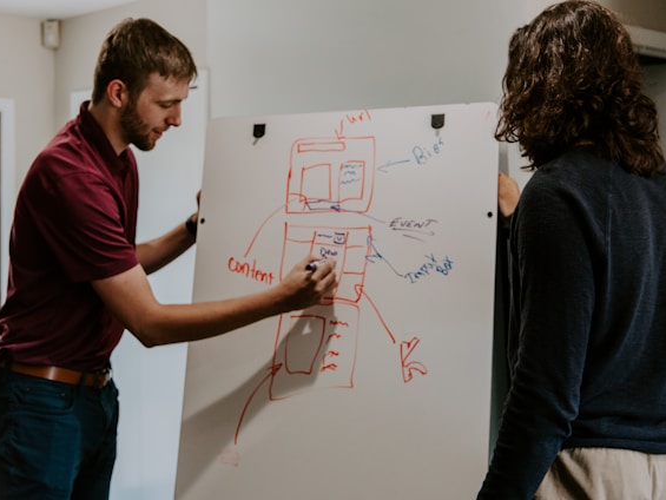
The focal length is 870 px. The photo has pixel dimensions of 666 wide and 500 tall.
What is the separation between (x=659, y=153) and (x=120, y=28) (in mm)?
1180

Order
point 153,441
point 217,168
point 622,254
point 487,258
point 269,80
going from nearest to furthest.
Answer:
point 622,254 → point 487,258 → point 217,168 → point 269,80 → point 153,441

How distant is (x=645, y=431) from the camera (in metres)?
1.25

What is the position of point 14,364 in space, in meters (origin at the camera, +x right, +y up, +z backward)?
(-0.67, -0.24, -1.82)

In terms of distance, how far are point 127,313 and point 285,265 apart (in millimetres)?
373

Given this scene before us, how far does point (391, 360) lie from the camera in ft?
5.93

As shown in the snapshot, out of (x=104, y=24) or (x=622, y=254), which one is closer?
(x=622, y=254)

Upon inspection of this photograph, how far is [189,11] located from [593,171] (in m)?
2.45

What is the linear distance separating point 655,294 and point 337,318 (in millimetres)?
764

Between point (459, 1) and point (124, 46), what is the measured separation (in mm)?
777

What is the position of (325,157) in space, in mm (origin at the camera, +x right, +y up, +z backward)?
(-16, 207, -1940)

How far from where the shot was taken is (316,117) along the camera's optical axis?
6.48ft

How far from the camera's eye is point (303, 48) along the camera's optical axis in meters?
2.36

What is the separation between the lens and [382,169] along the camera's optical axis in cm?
187

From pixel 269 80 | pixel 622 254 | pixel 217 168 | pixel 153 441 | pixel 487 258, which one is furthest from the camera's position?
pixel 153 441

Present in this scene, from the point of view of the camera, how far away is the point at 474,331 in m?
1.74

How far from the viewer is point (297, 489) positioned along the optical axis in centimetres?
185

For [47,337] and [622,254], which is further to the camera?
[47,337]

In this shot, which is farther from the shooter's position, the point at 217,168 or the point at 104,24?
the point at 104,24

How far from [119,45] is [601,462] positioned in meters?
1.29

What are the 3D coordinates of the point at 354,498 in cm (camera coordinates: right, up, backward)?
(4, -52, -180)

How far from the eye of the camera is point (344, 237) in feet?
6.17

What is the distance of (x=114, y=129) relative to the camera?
6.26ft
